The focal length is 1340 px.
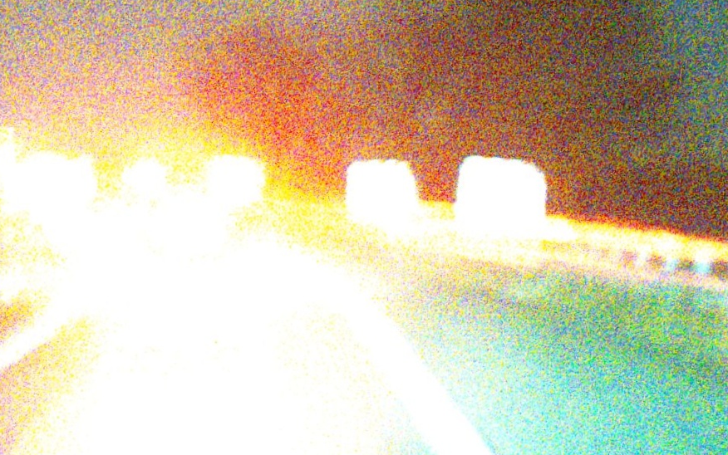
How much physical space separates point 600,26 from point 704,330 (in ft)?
81.0

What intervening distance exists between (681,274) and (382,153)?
23170mm

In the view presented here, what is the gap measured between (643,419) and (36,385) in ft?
16.9

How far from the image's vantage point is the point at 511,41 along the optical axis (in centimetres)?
3108

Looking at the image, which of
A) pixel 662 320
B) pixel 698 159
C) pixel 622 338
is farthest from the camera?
pixel 698 159

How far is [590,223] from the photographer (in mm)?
31158

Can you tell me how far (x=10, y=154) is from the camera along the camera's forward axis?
2912 inches

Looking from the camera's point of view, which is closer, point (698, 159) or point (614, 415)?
point (614, 415)

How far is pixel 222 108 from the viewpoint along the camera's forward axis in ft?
181

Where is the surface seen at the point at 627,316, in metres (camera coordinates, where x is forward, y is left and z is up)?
(18.13, -3.56, -1.15)

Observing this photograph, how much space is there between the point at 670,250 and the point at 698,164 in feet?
109

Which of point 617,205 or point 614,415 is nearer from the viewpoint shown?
point 614,415

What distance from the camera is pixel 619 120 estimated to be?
3783 centimetres

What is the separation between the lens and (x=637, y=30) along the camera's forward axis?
38.3 m

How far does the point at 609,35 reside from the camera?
126ft

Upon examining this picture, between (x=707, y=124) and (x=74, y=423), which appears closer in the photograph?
(x=74, y=423)

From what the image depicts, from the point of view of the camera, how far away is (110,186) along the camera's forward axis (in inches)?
2419

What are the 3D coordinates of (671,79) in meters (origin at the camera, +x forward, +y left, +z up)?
(37.84, -8.69, 3.98)

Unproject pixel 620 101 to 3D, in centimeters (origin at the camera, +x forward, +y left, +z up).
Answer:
(3703, -707, 330)

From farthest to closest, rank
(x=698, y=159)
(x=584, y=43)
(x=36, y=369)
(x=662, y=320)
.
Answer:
1. (x=698, y=159)
2. (x=584, y=43)
3. (x=662, y=320)
4. (x=36, y=369)

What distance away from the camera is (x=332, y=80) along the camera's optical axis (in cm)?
4049

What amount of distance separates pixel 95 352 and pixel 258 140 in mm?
43311

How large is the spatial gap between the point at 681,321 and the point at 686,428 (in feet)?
23.8
